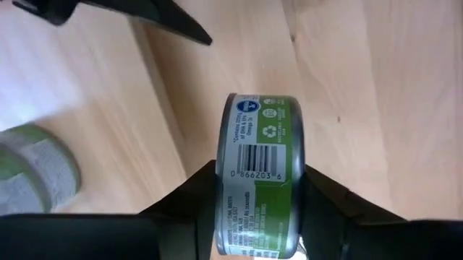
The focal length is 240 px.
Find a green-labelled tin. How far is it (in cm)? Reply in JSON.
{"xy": [262, 173], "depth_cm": 8.5}
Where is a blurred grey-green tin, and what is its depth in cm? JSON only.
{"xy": [36, 173], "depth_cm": 19.1}
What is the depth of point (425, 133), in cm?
15.5
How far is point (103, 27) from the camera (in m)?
0.152
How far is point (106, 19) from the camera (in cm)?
14.9
